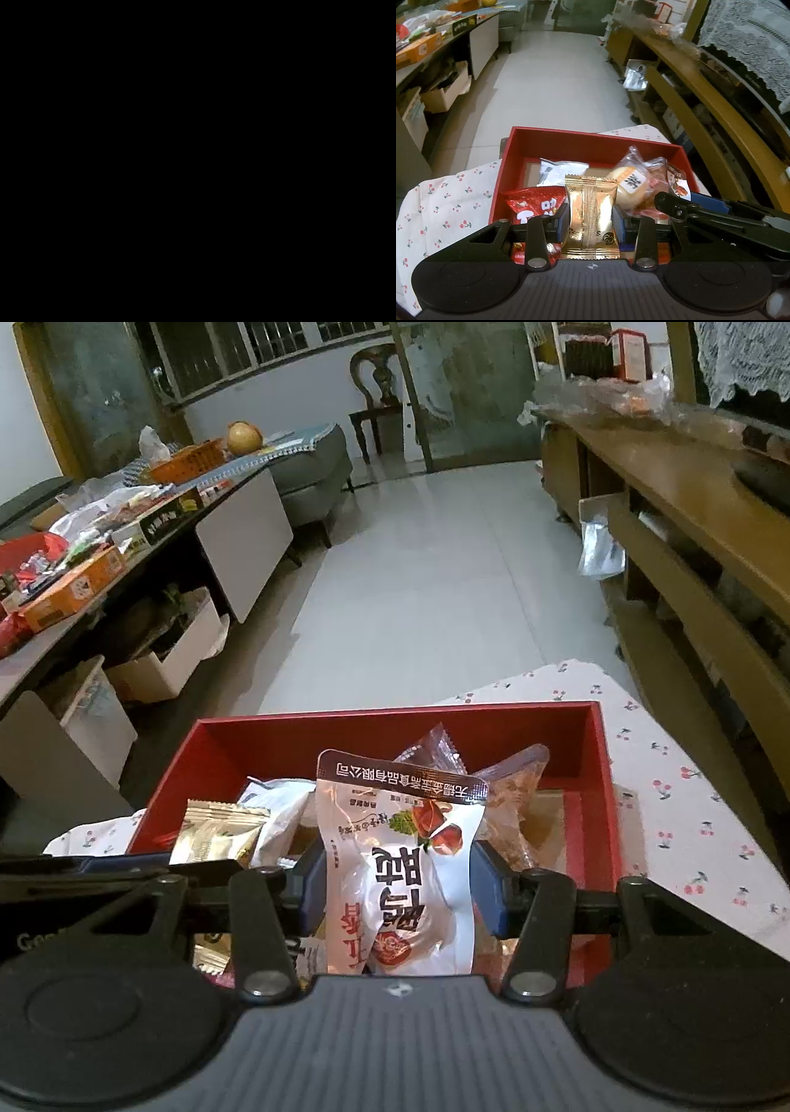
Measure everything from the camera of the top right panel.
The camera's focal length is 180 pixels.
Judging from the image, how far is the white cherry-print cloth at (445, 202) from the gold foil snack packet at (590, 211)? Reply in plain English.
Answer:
approx 233 millimeters
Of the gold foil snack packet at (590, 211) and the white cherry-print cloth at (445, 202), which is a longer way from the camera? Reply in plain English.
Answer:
The white cherry-print cloth.
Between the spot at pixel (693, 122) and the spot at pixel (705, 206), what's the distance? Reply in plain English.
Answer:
My estimate is 379 millimeters.
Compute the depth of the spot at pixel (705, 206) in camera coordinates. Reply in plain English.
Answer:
167 millimeters, roughly.
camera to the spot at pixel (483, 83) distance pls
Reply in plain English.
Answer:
Estimated at 877 millimeters.
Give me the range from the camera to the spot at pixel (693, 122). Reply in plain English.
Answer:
It's roughly 461 millimeters from the lens.
